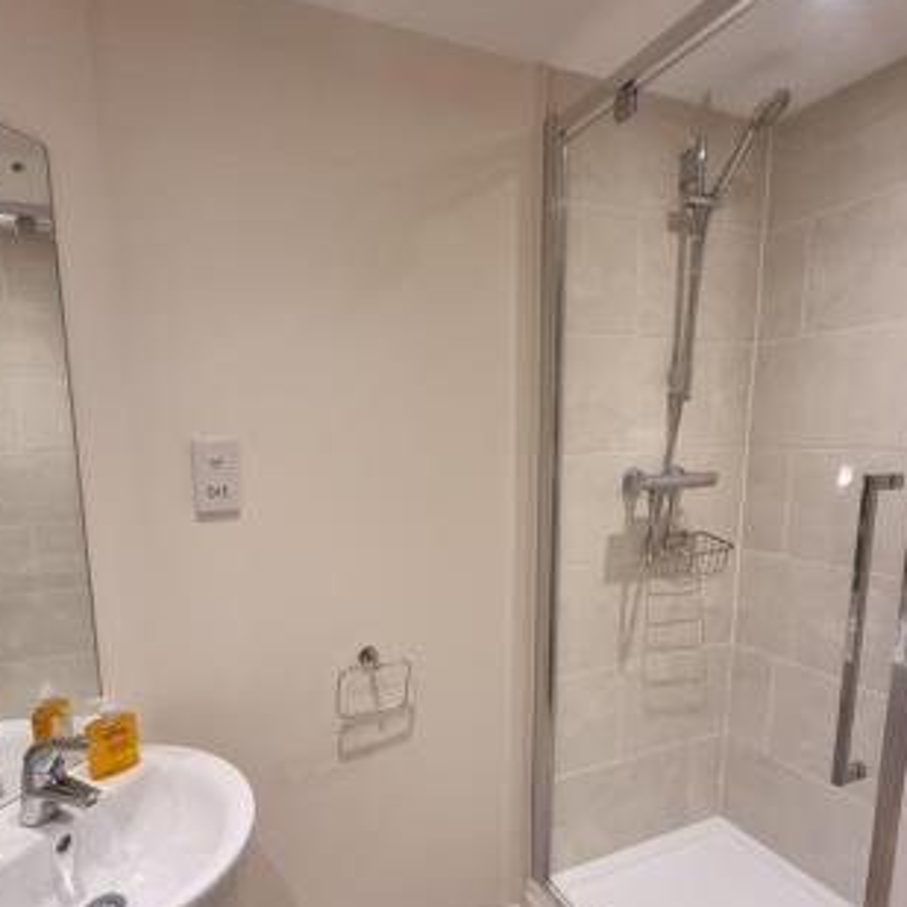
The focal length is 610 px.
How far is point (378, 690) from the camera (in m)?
1.445
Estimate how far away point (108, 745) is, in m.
1.120
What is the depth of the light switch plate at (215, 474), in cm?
122.3
